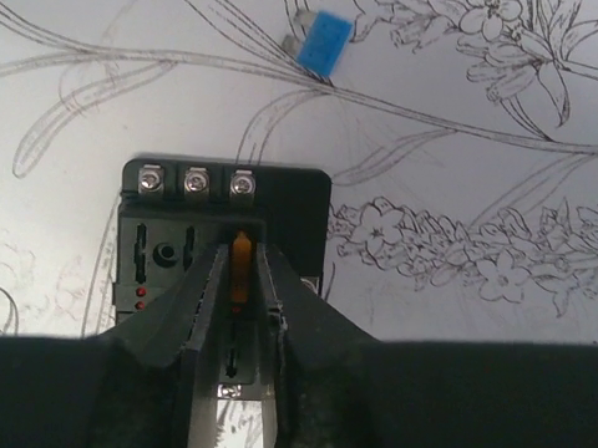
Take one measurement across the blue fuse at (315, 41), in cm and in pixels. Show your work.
True size ≈ 1.9 cm
Edges: (303, 66), (329, 14)
Apparent size = sqrt((329 - 303)^2 + (66 - 14)^2) = 58 px
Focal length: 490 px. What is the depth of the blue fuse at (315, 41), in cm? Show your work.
Depth = focal length * true size / apparent size = 490 * 1.9 / 58 = 16.1 cm
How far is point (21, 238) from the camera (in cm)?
16.9
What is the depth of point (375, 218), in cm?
17.4
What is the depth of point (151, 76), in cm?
16.3
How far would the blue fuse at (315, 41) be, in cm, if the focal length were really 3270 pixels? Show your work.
Depth = focal length * true size / apparent size = 3270 * 1.9 / 58 = 107.1 cm
